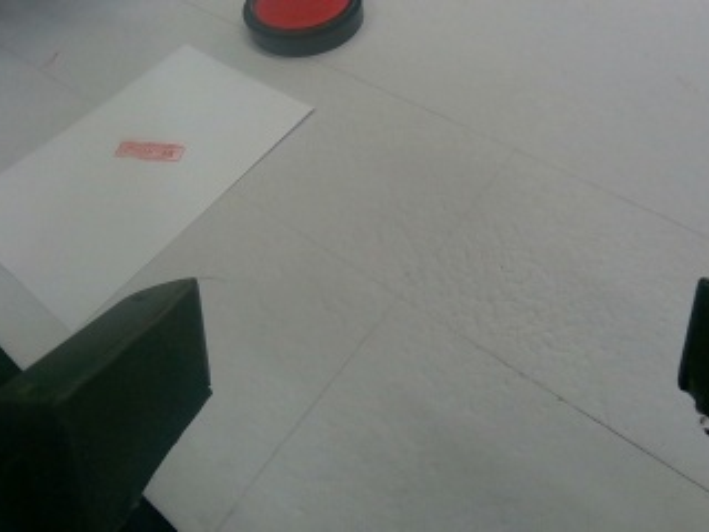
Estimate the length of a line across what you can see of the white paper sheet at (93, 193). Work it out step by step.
Physical size: about 14.6 cm
Edge pixels: (11, 270), (229, 69)
Apparent size = sqrt((229 - 11)^2 + (270 - 69)^2) = 297 px
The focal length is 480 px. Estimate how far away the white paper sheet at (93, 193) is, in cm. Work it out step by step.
Distance from the camera = focal length * physical size / apparent size = 480 * 14.6 / 297 = 23.6 cm
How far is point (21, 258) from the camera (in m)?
0.21
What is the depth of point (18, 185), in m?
0.23
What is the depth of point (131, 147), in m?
0.24
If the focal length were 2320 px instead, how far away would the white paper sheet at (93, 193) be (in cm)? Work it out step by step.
Distance from the camera = focal length * physical size / apparent size = 2320 * 14.6 / 297 = 114.0 cm
